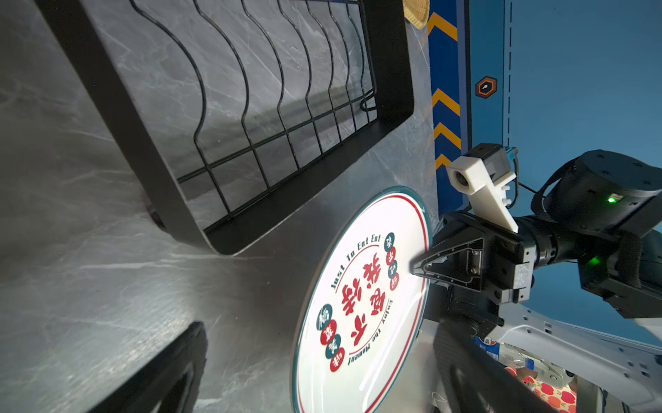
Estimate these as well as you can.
From the viewpoint of this photo, the dish rack at (x=143, y=149) is 9.0 cm away.
The image puts the point at (x=447, y=275) at a depth of 26.5 cm.
The distance of the point at (x=378, y=357) from the dish rack at (x=143, y=149) is about 26.2 cm.
The range from the camera to the point at (x=326, y=83) is 25.8 cm.
The point at (x=438, y=155) sits 66.9 cm from the camera.
Between the point at (x=153, y=381) and the point at (x=514, y=244), the one that lies farther from the camera is the point at (x=514, y=244).
